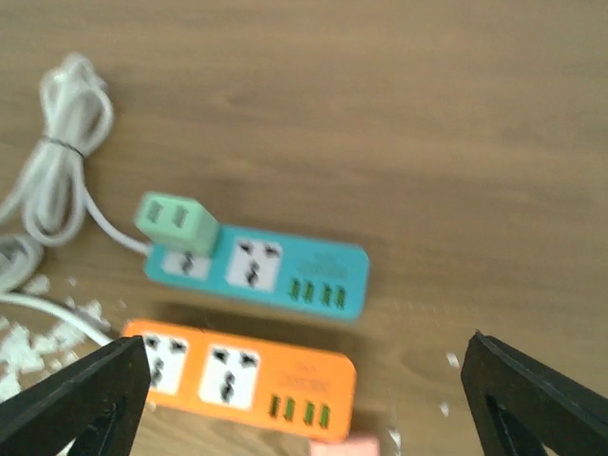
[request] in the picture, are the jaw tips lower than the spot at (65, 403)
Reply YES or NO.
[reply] NO
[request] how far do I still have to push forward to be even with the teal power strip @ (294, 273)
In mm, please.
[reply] 145 millimetres
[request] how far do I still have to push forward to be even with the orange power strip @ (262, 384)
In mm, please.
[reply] 94 millimetres
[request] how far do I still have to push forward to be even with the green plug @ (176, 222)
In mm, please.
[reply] 137 millimetres
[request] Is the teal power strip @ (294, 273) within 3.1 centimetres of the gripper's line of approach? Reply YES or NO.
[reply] NO
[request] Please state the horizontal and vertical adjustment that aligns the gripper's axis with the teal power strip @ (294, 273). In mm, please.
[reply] 8 millimetres left, 68 millimetres down
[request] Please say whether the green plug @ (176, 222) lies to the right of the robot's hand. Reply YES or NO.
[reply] NO
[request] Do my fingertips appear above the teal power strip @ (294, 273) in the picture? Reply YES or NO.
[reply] NO
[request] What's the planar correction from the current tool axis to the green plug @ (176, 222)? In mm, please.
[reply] 81 millimetres left, 26 millimetres down
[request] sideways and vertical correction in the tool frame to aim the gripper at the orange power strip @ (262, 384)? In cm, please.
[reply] 2.7 centimetres left, 11.8 centimetres down
